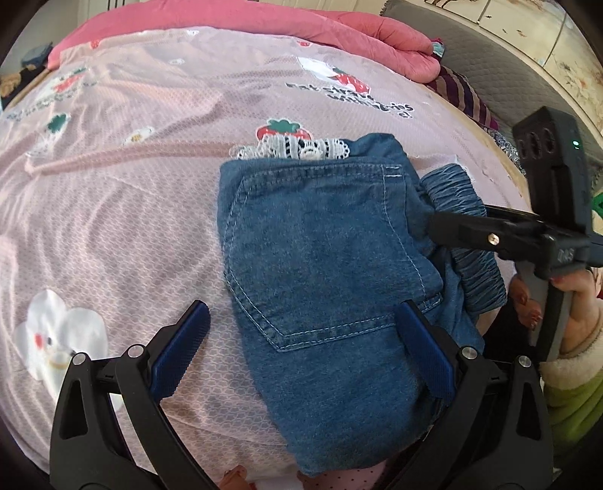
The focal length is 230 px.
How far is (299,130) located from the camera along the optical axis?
23.0 centimetres

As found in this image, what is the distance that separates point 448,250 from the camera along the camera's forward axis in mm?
120

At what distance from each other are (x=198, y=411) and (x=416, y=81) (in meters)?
1.203

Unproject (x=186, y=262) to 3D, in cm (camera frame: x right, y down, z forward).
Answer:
(-6.5, 1.3, 12.1)

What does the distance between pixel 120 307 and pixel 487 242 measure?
19.8 centimetres

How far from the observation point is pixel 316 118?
0.824 ft

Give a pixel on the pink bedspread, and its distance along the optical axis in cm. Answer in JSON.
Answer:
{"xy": [132, 196], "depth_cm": 12.9}

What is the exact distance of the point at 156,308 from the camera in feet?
0.338

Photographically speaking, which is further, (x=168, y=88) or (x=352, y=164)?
(x=168, y=88)

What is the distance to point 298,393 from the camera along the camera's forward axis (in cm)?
8.5

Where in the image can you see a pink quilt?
[339, 29]

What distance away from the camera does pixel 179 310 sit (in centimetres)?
10.7

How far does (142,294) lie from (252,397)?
0.081 meters

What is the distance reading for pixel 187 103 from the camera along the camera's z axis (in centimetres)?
19.9

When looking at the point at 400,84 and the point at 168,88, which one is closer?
the point at 168,88

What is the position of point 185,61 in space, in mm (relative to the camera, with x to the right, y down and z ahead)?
(-201, -314, 277)

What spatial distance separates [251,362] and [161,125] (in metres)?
0.222

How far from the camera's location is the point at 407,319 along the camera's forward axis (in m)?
0.093

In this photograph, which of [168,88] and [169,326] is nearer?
[169,326]

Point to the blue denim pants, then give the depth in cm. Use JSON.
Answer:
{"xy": [328, 245], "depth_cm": 11.5}
